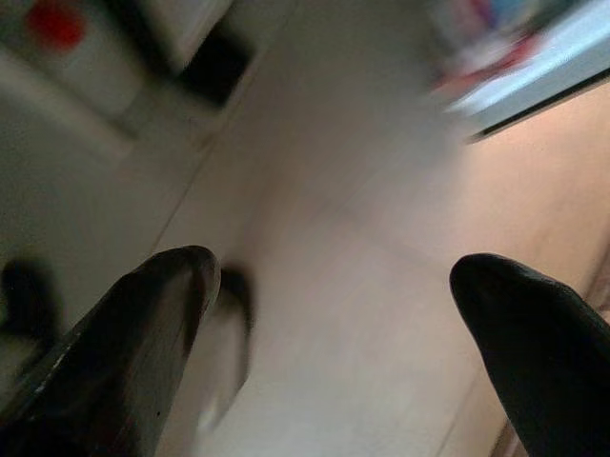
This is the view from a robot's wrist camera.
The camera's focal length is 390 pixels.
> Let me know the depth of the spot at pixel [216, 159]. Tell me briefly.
Roughly 601 millimetres.
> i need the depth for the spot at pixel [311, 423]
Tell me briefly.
It's 623 millimetres away.
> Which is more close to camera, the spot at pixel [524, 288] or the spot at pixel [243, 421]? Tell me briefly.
The spot at pixel [524, 288] is the nearer one.
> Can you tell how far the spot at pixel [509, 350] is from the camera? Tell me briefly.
Around 78 millimetres.
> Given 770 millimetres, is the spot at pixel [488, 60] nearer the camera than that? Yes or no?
Yes.
